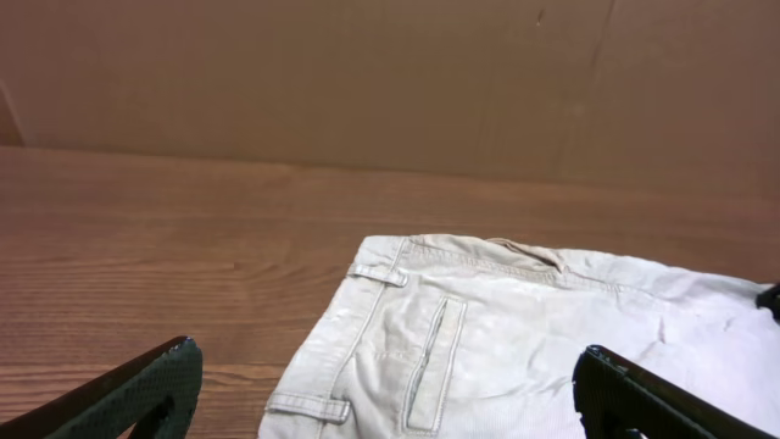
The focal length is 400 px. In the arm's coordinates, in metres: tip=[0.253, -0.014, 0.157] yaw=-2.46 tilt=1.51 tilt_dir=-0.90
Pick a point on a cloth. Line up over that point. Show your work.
Cloth: pixel (464, 317)
Where the gripper would land: below the picture
Error right in the picture ≈ 0.080 m
Error up in the picture ≈ 0.175 m
Picture right, in the arm's axes = (cos(yaw), sin(yaw)) = (cos(-2.46), sin(-2.46)) = (-0.777, -0.630)
Picture up, in the arm's axes = (-sin(yaw), cos(yaw)) = (0.630, -0.777)
Move = error right × picture right + error up × picture up = 0.080 × (-0.777, -0.630) + 0.175 × (0.630, -0.777) = (0.048, -0.186) m
Goal = tip + move = (0.253, -0.014) + (0.048, -0.186) = (0.301, -0.200) m
Distance to move = √(0.048² + (-0.186)²) = 0.192 m
Lined up before the move (within 0.02 m)? 0.192 ≥ 0.02, so no
